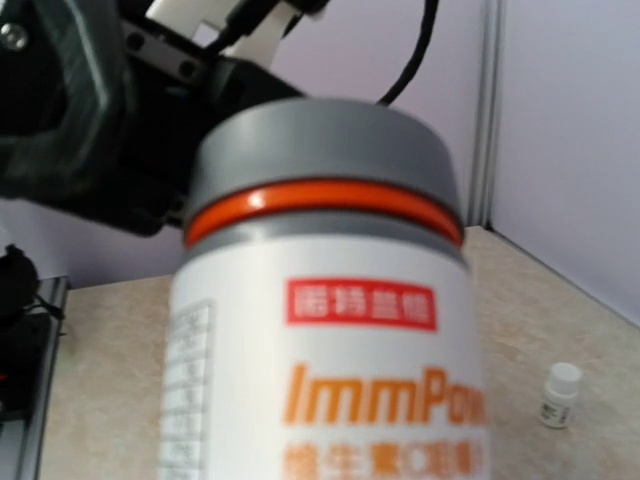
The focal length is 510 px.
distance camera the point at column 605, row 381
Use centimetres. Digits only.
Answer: 50.8
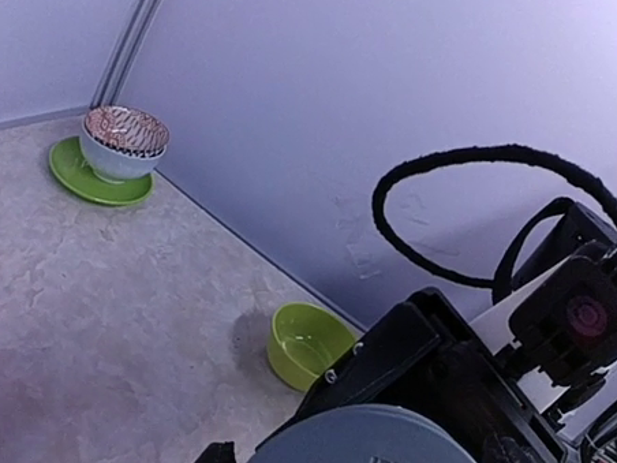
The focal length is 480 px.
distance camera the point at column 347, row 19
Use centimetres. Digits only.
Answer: 62.5
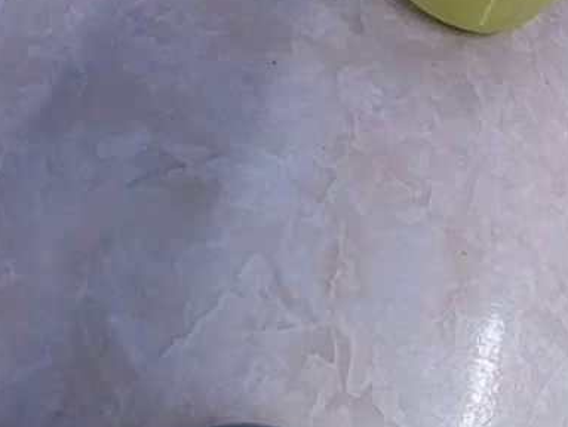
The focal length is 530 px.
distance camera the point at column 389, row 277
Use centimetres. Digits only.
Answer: 21.2
